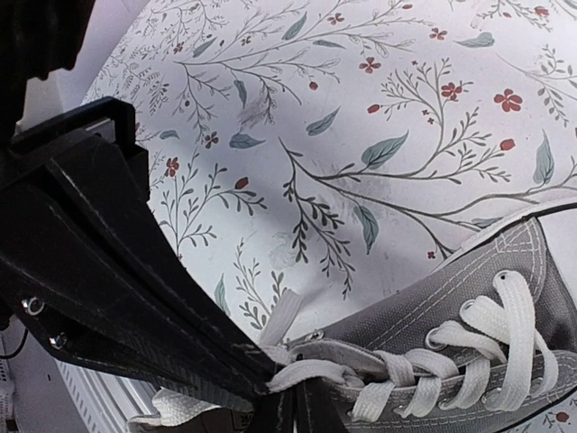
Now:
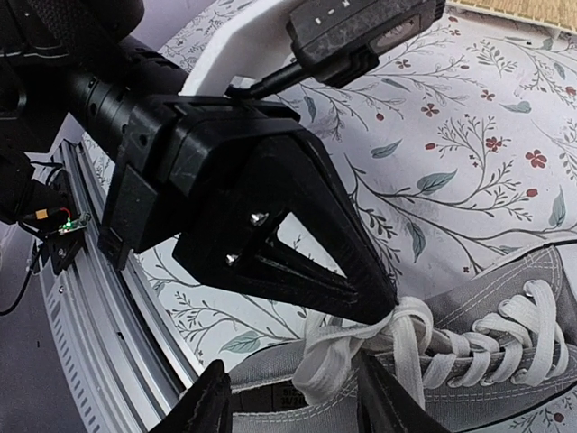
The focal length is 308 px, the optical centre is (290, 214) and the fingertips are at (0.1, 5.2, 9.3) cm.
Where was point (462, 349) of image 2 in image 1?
[404, 375]
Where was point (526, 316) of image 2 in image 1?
[493, 324]
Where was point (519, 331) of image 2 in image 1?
[485, 345]
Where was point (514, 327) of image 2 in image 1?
[477, 341]
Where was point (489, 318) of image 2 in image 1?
[444, 329]
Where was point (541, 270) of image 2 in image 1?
[517, 254]
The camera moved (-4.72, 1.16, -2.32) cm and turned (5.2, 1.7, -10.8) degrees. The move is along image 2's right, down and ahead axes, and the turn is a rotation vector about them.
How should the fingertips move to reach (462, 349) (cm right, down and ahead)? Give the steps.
Same point in image 1: (404, 375)
Lens distortion: too large to triangulate
Depth ≈ 10.4 cm
Right of the camera ≈ 7.1 cm
Down from the camera ≈ 5.5 cm
From the fingertips = (right, down, depth) − fingertips = (7.1, 5.5, 10.4) − (0.1, 5.2, 9.3) = (7.0, 0.3, 1.1) cm
Between the fingers? no
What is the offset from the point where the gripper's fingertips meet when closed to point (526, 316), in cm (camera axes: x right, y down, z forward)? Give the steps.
Same point in image 1: (493, 324)
Lens distortion: significant, but it mostly cancels in the depth
Corrected for the turn = (493, 324) rotated by (-5.2, -1.7, 10.8) degrees = (461, 391)
Parallax in y = 391 − 316 = 75 px
Pixels from centre = 391 − 214 = 177 px
Depth = (focal length × move down − pixels from centre × move ahead) ÷ parallax = (308 × 1.16 − 177 × (-2.32)) ÷ 75 = (357.28 − (-410.64)) ÷ 75 = 767.92 ÷ 75 = 10.2 cm
Right of the camera ≈ 10.3 cm
Down from the camera ≈ 4.4 cm
From the fingertips = (right, down, depth) − fingertips = (10.3, 4.4, 10.2) − (0.1, 5.2, 9.3) = (10.2, -0.8, 0.9) cm
Between the fingers? no
